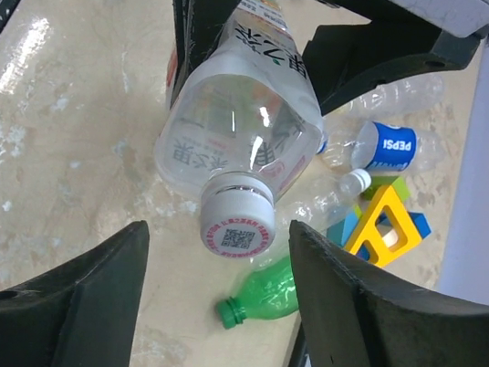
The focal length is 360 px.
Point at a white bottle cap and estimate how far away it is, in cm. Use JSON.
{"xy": [361, 174], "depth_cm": 47.0}
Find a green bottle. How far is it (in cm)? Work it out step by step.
Location: (265, 296)
Endpoints: (249, 275), (270, 319)
Span in pixels = √((270 - 249)² + (319 - 275)²) = 49 px
Real span ≈ 5.2 cm
Depth = focal length · real span / span in pixels = 360 · 5.2 / 49 = 38.2 cm
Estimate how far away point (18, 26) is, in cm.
33.4
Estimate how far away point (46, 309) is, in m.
0.065
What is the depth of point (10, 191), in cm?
32.3
